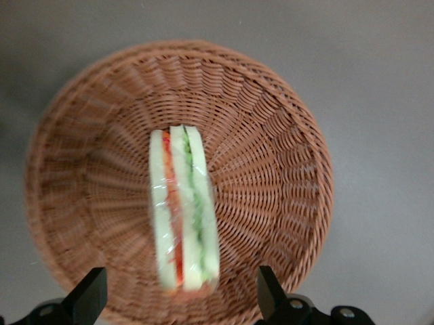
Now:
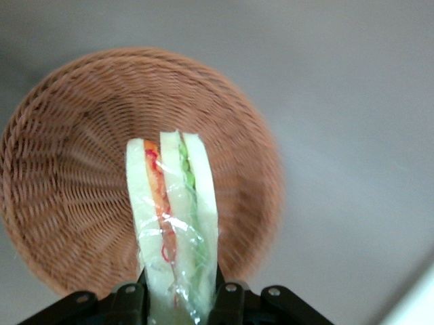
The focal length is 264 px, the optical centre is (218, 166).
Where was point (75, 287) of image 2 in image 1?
hidden
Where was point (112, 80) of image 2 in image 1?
[154, 75]
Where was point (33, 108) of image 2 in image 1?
[70, 103]
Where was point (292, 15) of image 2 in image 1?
[337, 16]
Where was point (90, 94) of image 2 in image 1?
[128, 90]
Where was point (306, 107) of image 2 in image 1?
[349, 111]
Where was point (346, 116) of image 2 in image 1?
[389, 121]
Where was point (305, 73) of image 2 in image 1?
[348, 76]
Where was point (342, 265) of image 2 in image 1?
[381, 279]
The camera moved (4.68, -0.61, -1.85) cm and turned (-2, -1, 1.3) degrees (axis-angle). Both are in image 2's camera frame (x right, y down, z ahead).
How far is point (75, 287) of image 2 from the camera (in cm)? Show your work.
Same point in image 1: hidden, so can't triangulate
Depth ≈ 27.4 cm
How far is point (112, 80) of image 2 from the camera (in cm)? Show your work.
Same point in image 1: (154, 75)
Lens distortion: small
Without the rotation = (154, 75) rotated by (2, 1, -1.3) degrees = (156, 66)
Shift in x = 156 - 112 = 44 px
Pixels from centre = 156 - 218 = -62 px
Depth = (focal length · move right - pixels from centre · move ahead) / shift = (264 · 4.68 - (-62) · (-1.85)) / 44 = (1235.52 - 114.7) / 44 = 1120.82 / 44 = 25.5 cm
